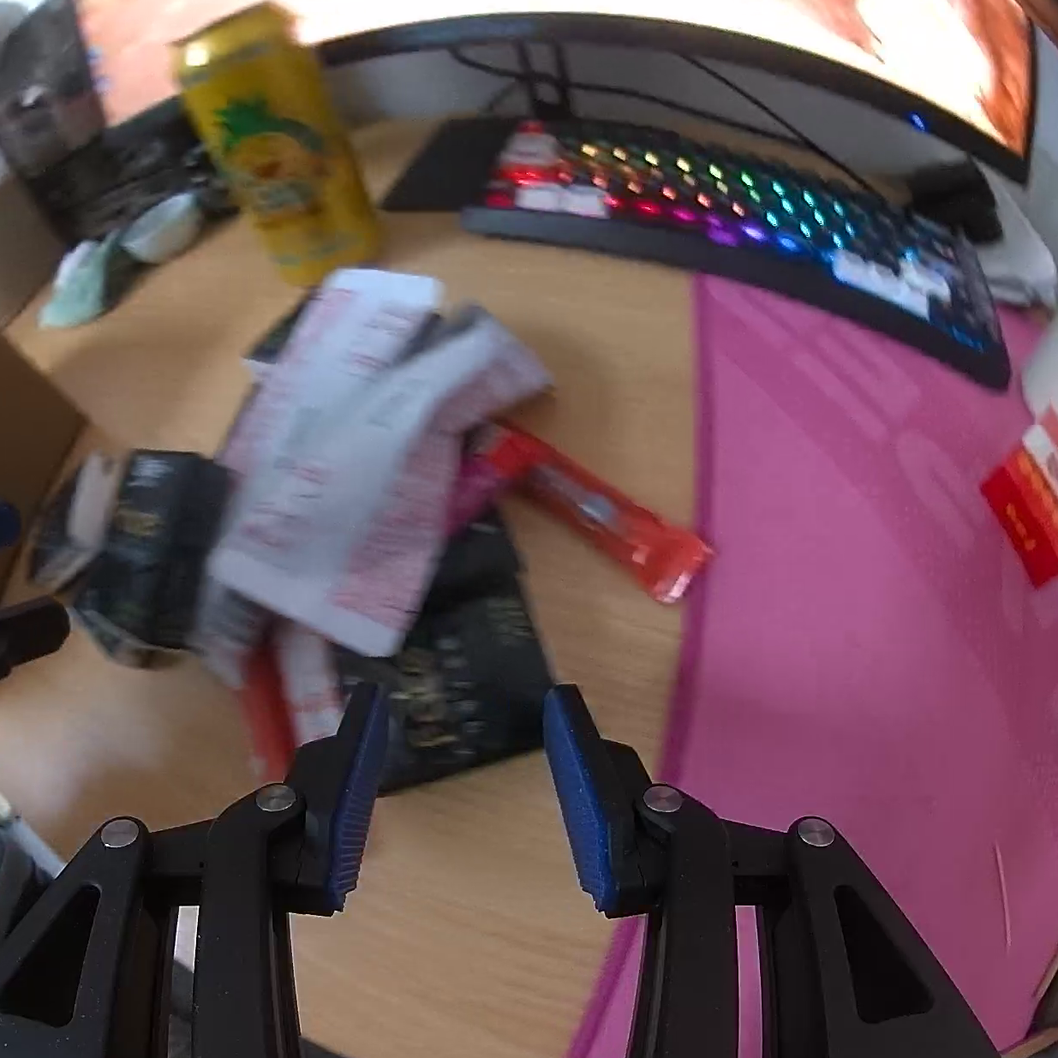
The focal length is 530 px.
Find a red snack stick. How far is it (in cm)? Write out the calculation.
Pixel: (662, 556)
Opposite edges: (504, 426), (691, 579)
Apparent span = √((691 − 504)² + (579 − 426)²) = 242 px
Physical span ≈ 6.6 cm
Depth = focal length × physical span / apparent span = 530 × 6.6 / 242 = 14.5 cm
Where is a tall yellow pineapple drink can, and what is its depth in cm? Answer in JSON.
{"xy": [305, 150], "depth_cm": 15.4}
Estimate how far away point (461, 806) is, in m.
0.13
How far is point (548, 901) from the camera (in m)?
0.12
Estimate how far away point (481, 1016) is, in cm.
10.6
